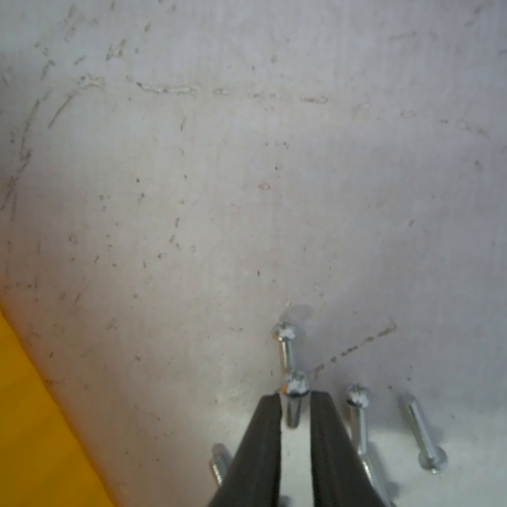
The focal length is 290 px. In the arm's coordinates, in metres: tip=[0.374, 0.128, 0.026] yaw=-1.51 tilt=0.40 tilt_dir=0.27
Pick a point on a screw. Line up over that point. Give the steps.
Screw: pixel (294, 410)
Going straight down, the gripper lands at: (296, 395)
Offset right in the image ≈ 0.000 m
Offset up in the image ≈ -0.006 m
Image right, in the arm's axes = (cos(yaw), sin(yaw)) = (cos(-1.51), sin(-1.51)) = (0.061, -0.998)
Image up, in the arm's axes = (-sin(yaw), cos(yaw)) = (0.998, 0.061)
Move = offset right × image right + offset up × image up = 0.000 × (0.061, -0.998) + (-0.006) × (0.998, 0.061) = (-0.006, 0.000) m
Target = tip + move = (0.374, 0.128) + (-0.006, 0.000) = (0.368, 0.128) m
Distance to move = √((-0.006)² + 0.000²) = 0.006 m
Already lined up (within 0.02 m)? 0.006 < 0.02, so yes
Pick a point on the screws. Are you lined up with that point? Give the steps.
Screws: pixel (423, 432)
Going straight down, the gripper lands at: (296, 395)
Offset right in the image ≈ 0.047 m
Offset up in the image ≈ -0.012 m
Image right, in the arm's axes = (cos(yaw), sin(yaw)) = (cos(-1.51), sin(-1.51)) = (0.061, -0.998)
Image up, in the arm's axes = (-sin(yaw), cos(yaw)) = (0.998, 0.061)
Move = offset right × image right + offset up × image up = 0.047 × (0.061, -0.998) + (-0.012) × (0.998, 0.061) = (-0.009, -0.048) m
Target = tip + move = (0.374, 0.128) + (-0.009, -0.048) = (0.365, 0.080) m
Distance to move = √((-0.009)² + (-0.048)²) = 0.049 m
Lined up (within 0.02 m)? 0.049 ≥ 0.02, so no
